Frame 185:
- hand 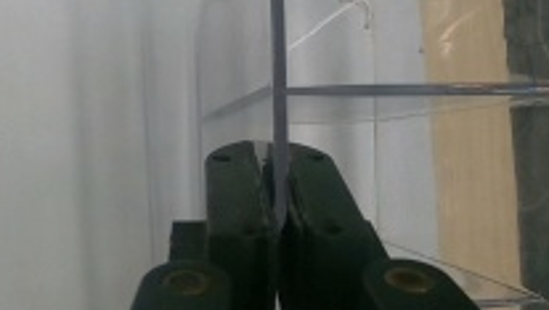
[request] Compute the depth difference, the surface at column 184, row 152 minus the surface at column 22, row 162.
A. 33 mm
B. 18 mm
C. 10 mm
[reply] A.
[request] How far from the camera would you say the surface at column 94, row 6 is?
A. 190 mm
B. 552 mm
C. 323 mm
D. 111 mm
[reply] A.
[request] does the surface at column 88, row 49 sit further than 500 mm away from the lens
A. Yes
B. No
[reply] B.
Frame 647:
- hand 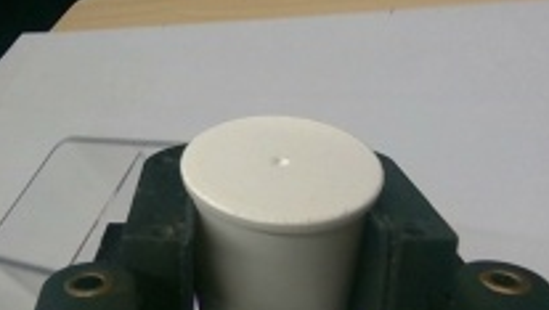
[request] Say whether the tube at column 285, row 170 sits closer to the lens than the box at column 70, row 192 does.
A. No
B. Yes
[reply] B.
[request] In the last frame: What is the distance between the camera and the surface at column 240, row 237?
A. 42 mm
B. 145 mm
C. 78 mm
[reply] C.
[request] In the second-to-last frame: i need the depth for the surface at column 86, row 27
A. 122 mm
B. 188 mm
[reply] B.
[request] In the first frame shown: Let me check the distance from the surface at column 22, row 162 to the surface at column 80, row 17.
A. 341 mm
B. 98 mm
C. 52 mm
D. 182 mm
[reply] C.
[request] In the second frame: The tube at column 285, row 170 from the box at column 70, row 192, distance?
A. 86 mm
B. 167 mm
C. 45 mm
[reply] B.
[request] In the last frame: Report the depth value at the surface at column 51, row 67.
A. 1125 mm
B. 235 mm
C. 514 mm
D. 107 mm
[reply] C.
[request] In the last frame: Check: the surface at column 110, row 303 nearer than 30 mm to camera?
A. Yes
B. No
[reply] B.
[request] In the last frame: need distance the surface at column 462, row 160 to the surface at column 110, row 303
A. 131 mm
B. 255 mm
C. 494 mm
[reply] B.
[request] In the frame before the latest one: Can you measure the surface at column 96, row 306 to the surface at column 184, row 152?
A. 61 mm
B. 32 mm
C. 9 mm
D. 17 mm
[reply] A.
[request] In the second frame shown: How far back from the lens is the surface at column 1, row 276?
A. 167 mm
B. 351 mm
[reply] B.
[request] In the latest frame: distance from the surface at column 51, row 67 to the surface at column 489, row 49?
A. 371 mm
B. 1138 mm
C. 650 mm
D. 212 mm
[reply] A.
